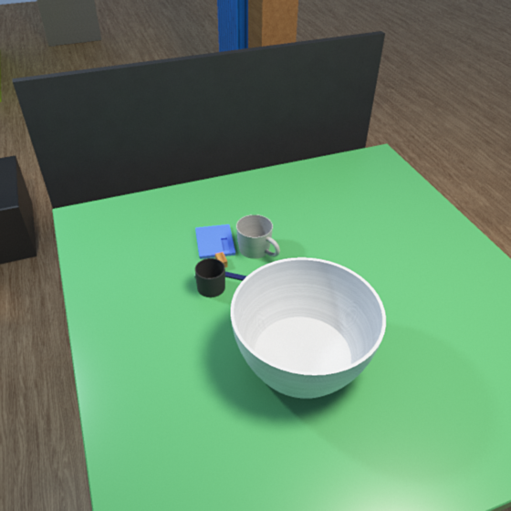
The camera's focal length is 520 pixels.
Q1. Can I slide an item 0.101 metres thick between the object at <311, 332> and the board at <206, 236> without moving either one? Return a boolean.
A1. True

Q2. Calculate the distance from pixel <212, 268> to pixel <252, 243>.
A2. 0.103 metres.

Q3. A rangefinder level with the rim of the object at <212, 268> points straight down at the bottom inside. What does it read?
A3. 0.053 metres.

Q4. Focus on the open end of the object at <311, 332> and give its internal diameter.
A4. 0.249 metres.

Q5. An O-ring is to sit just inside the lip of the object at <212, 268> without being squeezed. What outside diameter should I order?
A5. 0.057 metres.

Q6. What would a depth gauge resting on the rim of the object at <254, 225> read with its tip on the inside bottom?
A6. 0.062 metres.

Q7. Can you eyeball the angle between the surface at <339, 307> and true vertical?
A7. 22°.

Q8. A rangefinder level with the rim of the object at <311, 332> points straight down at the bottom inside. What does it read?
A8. 0.121 metres.

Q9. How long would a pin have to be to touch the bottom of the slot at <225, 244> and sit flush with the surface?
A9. 0.005 metres.

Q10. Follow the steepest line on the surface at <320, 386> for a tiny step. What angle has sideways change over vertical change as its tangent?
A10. 12°.

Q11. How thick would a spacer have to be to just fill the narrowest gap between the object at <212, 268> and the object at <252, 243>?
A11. 0.082 metres.

